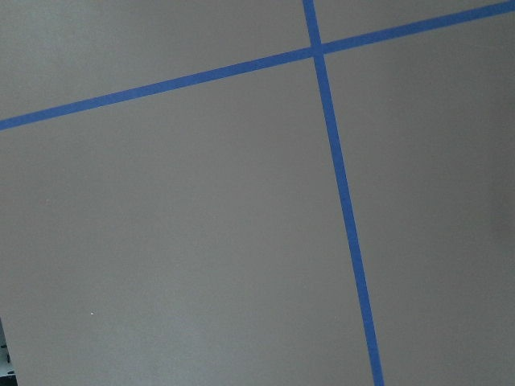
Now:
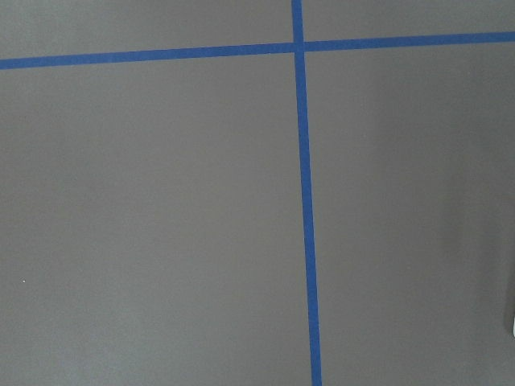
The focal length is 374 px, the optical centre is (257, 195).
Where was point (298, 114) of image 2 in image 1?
[326, 120]
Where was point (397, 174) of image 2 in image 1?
[436, 166]
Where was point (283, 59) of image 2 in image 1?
[303, 66]
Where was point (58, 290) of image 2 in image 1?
[123, 318]
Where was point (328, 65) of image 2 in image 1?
[350, 64]
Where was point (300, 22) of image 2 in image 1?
[315, 25]
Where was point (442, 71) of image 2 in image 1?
[473, 50]
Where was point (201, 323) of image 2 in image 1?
[259, 334]
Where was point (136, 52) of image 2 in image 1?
[157, 84]
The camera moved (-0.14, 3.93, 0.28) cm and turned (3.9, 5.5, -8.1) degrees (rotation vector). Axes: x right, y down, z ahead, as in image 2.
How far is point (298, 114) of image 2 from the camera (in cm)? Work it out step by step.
In image 1: (326, 120)
Lens distortion: small
Corrected for the turn = (326, 120) rotated by (-3.9, -5.5, 8.1) degrees = (297, 155)
Parallax in y = 155 - 114 = 41 px
Pixels from centre = 155 - 195 = -40 px
Depth = (focal length · move down - pixels from centre · move ahead) / parallax = (374 · 3.93 - (-40) · 0.28) / 41 = (1469.82 - (-11.2)) / 41 = 1481.02 / 41 = 36.1 cm
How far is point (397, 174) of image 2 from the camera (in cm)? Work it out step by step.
In image 1: (436, 166)
Lens distortion: small
Corrected for the turn = (436, 166) rotated by (-3.9, -5.5, 8.1) degrees = (394, 214)
Parallax in y = 214 - 174 = 40 px
Pixels from centre = 214 - 195 = 19 px
Depth = (focal length · move down - pixels from centre · move ahead) / parallax = (374 · 3.93 - 19 · 0.28) / 40 = (1469.82 - 5.32) / 40 = 1464.5 / 40 = 36.6 cm
